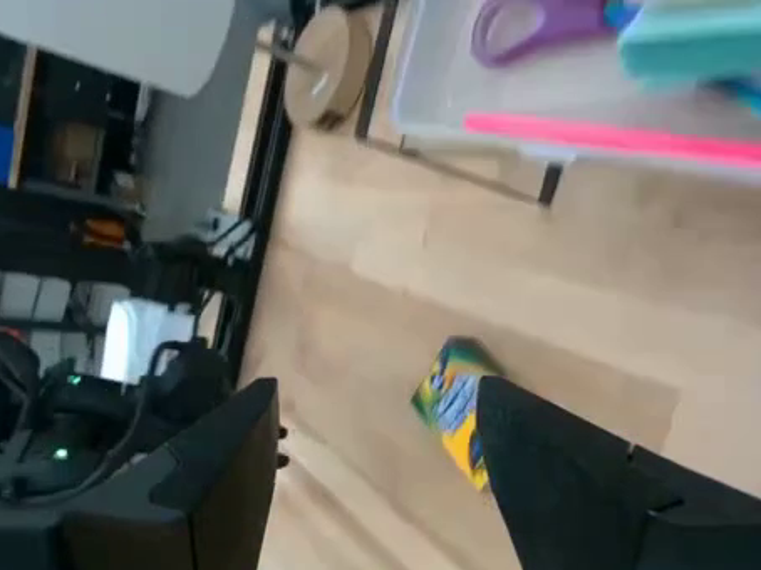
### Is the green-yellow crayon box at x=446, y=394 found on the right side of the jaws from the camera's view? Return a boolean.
True

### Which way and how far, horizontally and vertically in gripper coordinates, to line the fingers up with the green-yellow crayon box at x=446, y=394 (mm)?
87 millimetres right and 162 millimetres down.

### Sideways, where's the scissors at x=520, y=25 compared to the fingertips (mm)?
79 millimetres right.

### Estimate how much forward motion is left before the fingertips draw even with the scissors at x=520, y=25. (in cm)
Roughly 18.1 centimetres.

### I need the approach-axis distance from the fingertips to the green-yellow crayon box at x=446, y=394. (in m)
Roughly 0.283 metres.

